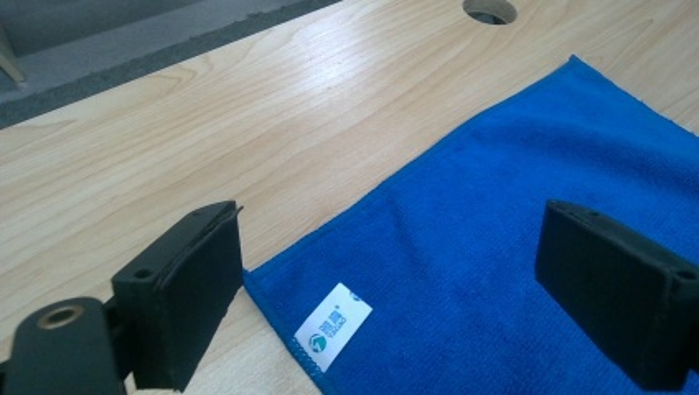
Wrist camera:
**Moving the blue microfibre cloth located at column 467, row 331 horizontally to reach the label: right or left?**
left

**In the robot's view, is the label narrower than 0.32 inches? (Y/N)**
N

